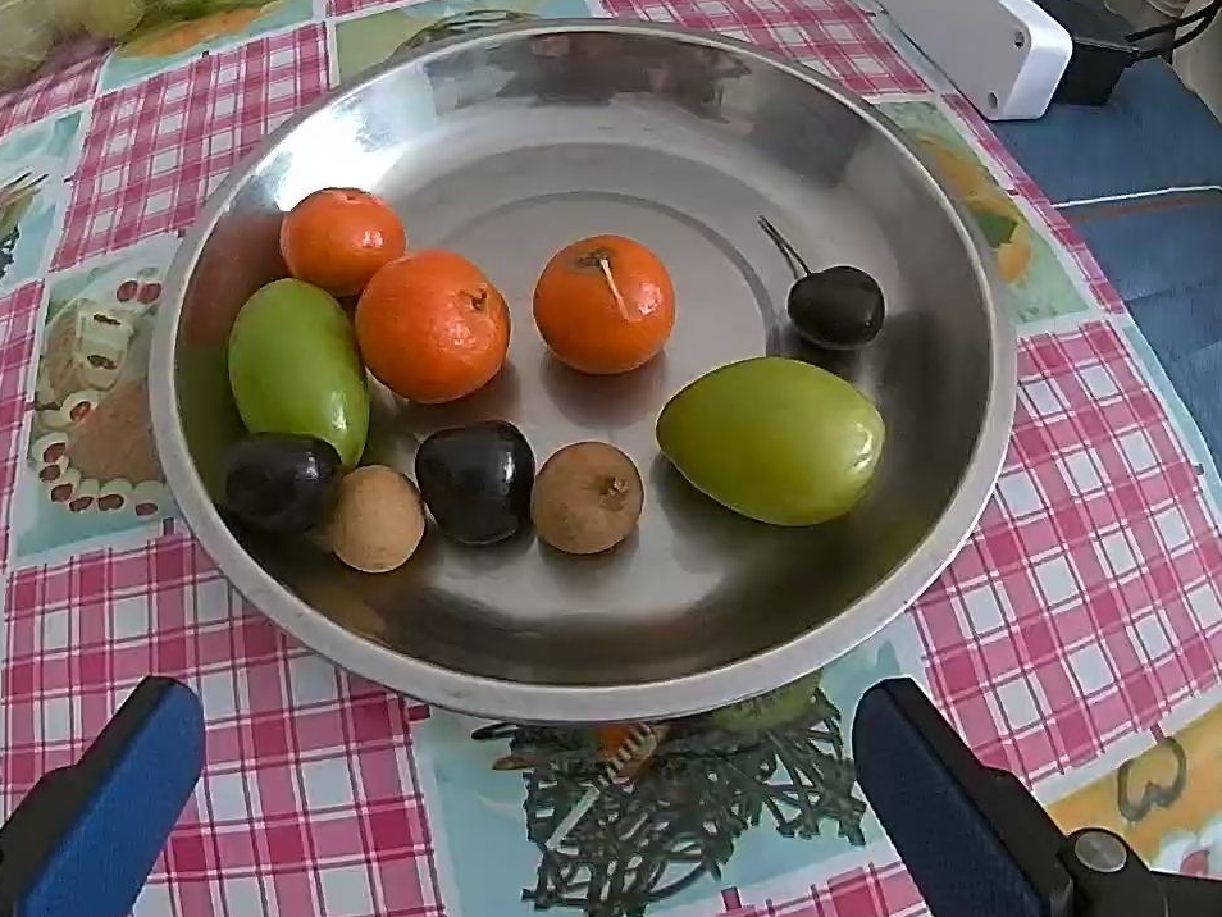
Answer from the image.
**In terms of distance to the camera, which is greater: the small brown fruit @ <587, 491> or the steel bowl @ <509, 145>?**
the steel bowl

